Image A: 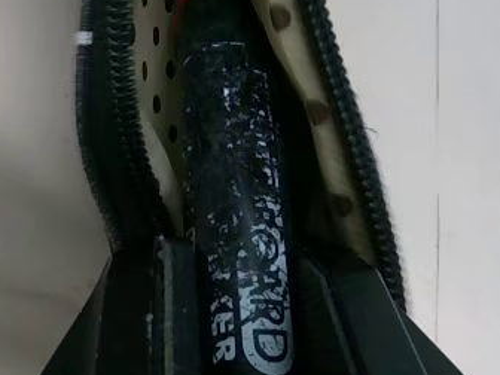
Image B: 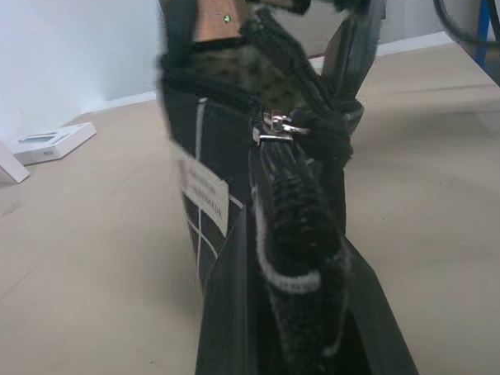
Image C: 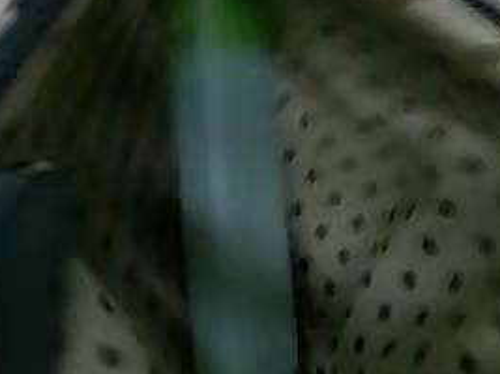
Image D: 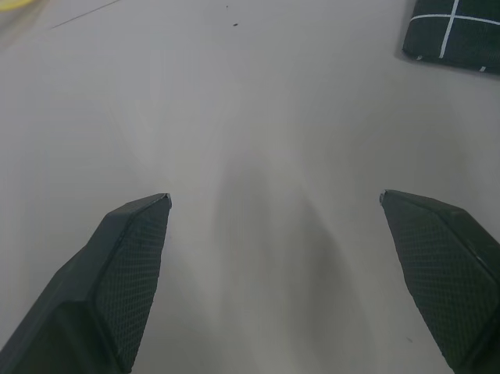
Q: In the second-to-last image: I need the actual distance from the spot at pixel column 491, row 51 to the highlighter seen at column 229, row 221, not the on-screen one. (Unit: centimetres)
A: Approximately 5.9 cm.
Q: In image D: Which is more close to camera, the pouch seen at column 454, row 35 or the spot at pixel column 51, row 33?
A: The pouch seen at column 454, row 35 is closer to the camera.
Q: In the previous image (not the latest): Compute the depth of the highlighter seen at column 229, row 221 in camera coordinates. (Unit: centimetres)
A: I'd estimate 13.8 cm.
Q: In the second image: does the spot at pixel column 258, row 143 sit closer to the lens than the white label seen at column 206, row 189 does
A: yes
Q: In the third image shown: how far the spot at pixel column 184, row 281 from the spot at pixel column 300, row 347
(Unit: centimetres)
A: About 2.7 cm, straight-line.
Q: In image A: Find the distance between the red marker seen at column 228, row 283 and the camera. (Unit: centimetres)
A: Roughly 7.9 cm from the viewpoint.
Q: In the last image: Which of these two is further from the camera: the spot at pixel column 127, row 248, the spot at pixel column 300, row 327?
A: The spot at pixel column 300, row 327.
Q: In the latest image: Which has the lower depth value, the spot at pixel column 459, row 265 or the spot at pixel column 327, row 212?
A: The spot at pixel column 459, row 265, I think.
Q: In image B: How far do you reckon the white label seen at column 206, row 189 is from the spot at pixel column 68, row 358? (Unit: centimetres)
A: approx 13.5 cm
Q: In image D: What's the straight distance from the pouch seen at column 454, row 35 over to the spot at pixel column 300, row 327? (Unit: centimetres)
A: It comes to 18.9 cm.
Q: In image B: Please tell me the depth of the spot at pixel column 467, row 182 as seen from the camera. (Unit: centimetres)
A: It's about 22.1 cm away.
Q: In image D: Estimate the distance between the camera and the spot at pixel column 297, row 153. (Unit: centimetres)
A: Roughly 15.2 cm.
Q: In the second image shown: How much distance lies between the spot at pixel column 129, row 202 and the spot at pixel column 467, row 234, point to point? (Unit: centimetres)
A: 28.4 cm
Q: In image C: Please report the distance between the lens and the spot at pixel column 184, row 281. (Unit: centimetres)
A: Close to 14.5 cm.
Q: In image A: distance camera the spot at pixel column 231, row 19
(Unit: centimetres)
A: That's 9.6 cm.
